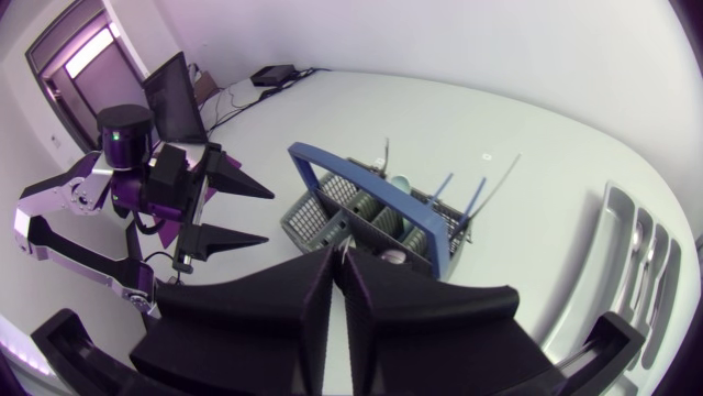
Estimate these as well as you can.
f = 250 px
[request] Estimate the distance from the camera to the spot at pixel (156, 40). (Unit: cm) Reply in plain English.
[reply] From the viewpoint of this photo, the spot at pixel (156, 40) is 169.6 centimeters away.
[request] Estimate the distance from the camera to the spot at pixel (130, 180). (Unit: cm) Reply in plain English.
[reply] From the viewpoint of this photo, the spot at pixel (130, 180) is 21.5 centimeters away.
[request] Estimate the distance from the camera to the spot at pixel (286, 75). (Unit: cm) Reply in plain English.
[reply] From the viewpoint of this photo, the spot at pixel (286, 75) is 101.9 centimeters away.
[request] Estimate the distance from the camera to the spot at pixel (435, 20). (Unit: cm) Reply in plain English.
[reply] From the viewpoint of this photo, the spot at pixel (435, 20) is 54.5 centimeters away.
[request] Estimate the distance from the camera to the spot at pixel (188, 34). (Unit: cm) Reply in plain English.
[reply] From the viewpoint of this photo, the spot at pixel (188, 34) is 154.2 centimeters away.
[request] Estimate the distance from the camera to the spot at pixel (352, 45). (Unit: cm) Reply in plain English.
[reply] From the viewpoint of this photo, the spot at pixel (352, 45) is 80.6 centimeters away.
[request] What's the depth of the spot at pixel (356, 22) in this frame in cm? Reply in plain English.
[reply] In camera coordinates, the spot at pixel (356, 22) has a depth of 71.2 centimeters.
